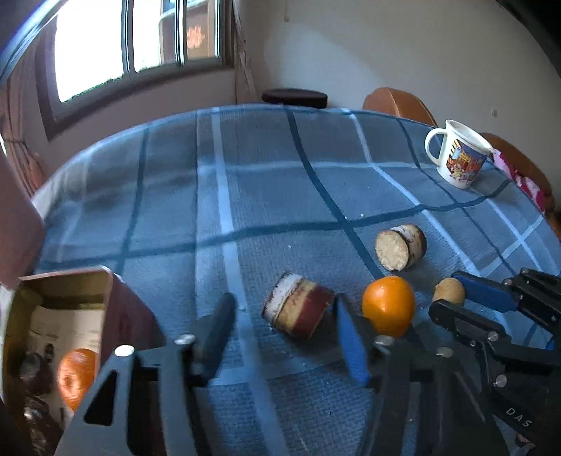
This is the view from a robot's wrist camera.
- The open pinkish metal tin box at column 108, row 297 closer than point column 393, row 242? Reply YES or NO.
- YES
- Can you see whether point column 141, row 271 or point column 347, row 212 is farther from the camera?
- Point column 347, row 212
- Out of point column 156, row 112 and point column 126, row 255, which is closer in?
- Point column 126, row 255
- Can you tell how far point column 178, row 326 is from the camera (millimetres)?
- 121 mm
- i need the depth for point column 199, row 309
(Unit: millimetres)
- 130 mm
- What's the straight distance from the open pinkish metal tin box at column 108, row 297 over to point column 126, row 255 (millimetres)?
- 94 mm
